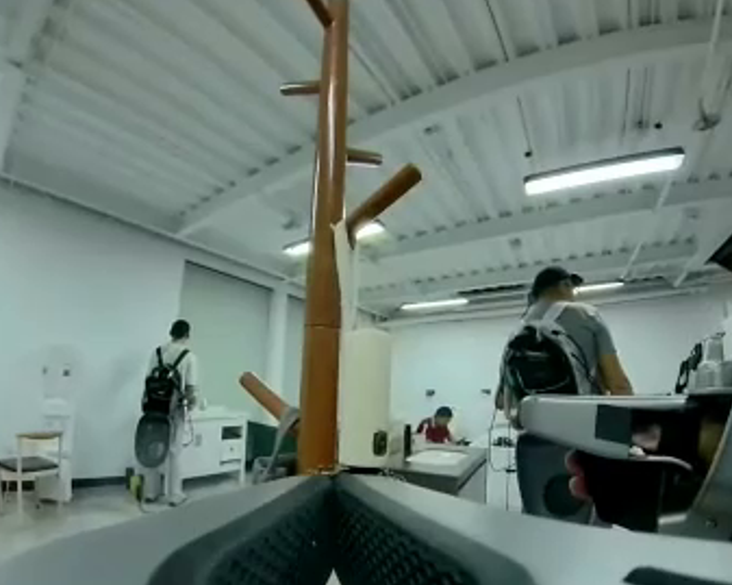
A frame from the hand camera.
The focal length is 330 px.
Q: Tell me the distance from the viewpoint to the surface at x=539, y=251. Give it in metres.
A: 5.45
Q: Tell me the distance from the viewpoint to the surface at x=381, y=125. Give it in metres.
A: 2.69
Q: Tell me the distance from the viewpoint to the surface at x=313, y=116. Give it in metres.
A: 2.77
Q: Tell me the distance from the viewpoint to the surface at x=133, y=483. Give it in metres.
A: 3.09
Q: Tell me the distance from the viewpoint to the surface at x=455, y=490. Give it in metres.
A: 1.78
